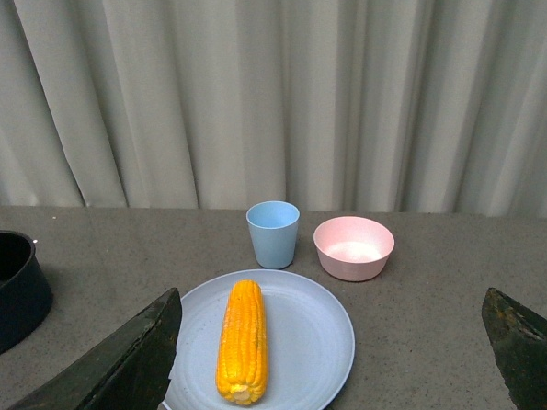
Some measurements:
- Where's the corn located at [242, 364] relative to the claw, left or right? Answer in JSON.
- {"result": "left"}
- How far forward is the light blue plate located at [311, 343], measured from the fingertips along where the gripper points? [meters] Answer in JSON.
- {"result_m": 0.219}
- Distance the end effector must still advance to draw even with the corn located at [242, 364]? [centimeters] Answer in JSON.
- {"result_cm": 15.6}
